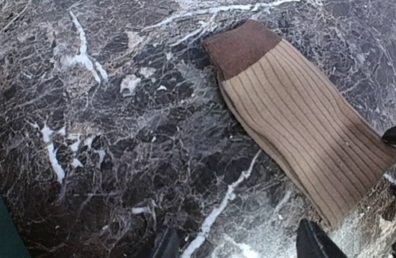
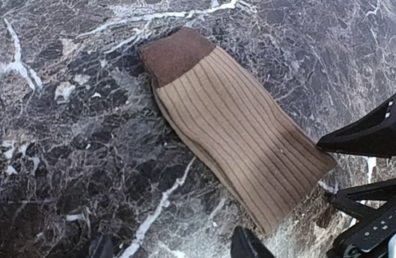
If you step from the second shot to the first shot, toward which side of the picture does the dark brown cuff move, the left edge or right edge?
right edge
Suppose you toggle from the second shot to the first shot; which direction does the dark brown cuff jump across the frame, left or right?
right
